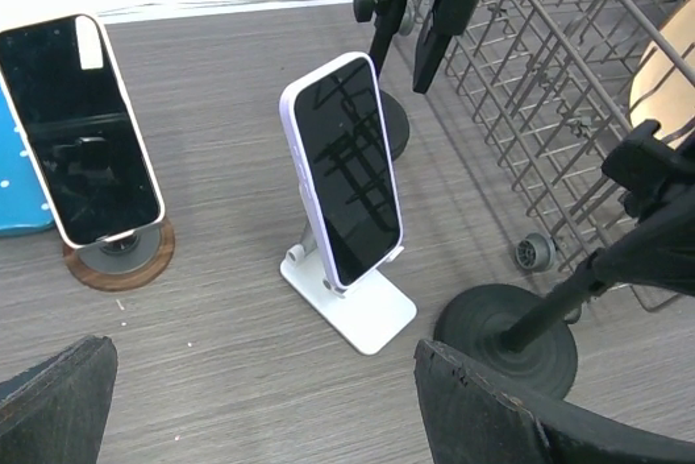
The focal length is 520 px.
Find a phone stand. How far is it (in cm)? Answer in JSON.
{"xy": [124, 265], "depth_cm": 42.4}
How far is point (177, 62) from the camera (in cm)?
56.5
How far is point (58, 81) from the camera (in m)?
0.34
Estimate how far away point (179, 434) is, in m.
0.37
